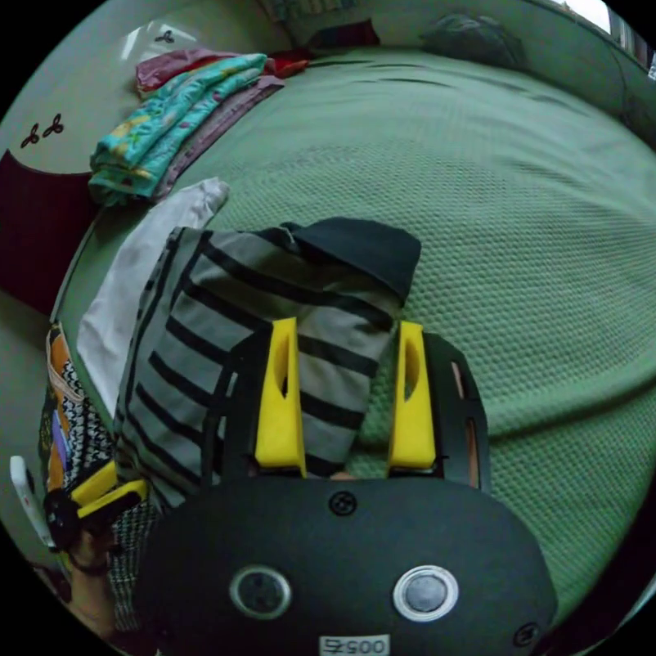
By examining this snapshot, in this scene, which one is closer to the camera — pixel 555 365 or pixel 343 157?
pixel 555 365

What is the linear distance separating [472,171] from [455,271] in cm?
14.1

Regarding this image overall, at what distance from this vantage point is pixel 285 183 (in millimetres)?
248

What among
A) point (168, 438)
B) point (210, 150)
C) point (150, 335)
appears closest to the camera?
point (168, 438)

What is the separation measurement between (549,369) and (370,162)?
27.2cm

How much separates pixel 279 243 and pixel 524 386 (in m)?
0.20

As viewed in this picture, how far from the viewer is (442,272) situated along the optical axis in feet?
0.53

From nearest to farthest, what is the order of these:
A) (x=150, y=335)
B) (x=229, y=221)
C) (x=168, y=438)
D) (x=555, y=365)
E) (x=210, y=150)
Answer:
1. (x=555, y=365)
2. (x=168, y=438)
3. (x=150, y=335)
4. (x=229, y=221)
5. (x=210, y=150)

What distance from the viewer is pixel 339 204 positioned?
0.21 m

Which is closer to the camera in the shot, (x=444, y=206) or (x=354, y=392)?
(x=354, y=392)

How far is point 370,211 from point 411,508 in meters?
0.22

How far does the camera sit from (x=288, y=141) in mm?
295

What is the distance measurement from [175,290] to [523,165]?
0.41 metres

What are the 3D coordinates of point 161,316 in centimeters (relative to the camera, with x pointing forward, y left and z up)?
(20.1, 17.0, 1.1)

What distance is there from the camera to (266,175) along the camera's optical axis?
0.27m

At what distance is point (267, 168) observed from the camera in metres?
0.28

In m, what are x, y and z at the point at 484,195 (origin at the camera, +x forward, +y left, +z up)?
(0.173, -0.153, 0.135)

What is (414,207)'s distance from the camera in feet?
0.61

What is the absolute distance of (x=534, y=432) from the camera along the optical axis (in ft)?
0.36

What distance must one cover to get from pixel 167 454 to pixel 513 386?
285 mm

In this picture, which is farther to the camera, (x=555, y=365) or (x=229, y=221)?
(x=229, y=221)

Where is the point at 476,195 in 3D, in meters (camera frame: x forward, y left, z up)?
(0.174, -0.143, 0.132)

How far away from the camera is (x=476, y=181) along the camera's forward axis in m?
0.18
